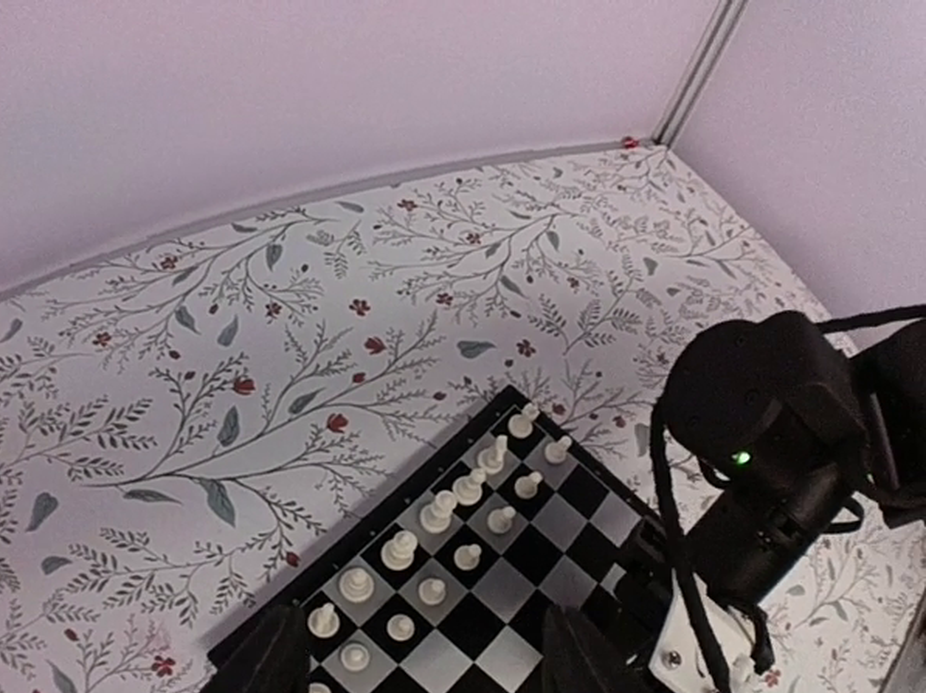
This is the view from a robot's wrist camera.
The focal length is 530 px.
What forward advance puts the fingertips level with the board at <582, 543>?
Close to 0.19 m.
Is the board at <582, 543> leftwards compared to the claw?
Nope.
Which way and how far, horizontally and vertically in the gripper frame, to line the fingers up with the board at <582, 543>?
Move the gripper 0.10 m right and 0.16 m down.
